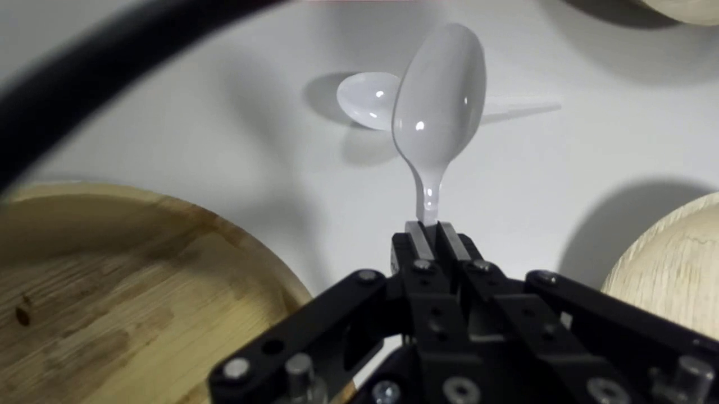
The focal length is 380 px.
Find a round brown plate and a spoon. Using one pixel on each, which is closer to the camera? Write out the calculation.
Round brown plate: at (143, 287), depth ≈ 19.3 cm
Spoon: at (442, 86), depth ≈ 16.5 cm
Comparison: 16.5 < 19.3
Closer: spoon
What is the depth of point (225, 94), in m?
0.22
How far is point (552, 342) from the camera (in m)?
0.08
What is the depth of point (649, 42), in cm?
29.5
